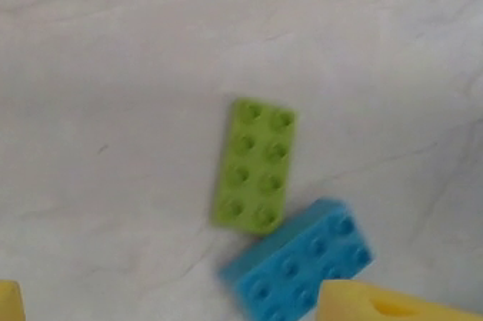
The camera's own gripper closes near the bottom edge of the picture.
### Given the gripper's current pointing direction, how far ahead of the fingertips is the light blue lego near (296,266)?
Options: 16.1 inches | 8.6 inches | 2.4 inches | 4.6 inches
4.6 inches

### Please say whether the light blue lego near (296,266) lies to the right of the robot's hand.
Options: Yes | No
Yes

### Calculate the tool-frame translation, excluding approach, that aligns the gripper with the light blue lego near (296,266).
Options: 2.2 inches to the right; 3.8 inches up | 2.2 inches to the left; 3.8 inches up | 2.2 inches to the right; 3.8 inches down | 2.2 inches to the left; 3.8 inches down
2.2 inches to the right; 3.8 inches down

